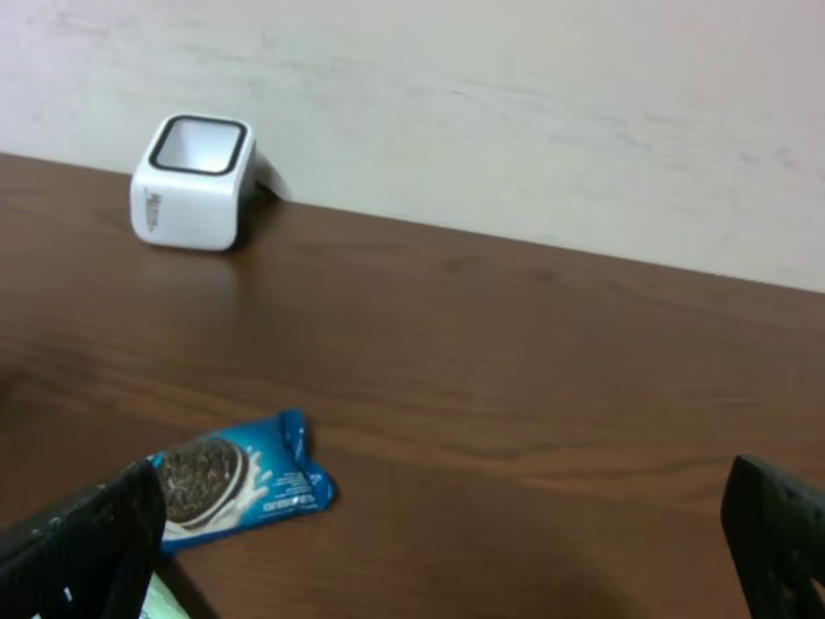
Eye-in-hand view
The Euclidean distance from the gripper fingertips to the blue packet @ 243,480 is 19 centimetres.
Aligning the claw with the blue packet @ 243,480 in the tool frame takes 9 centimetres to the left and 11 centimetres down.
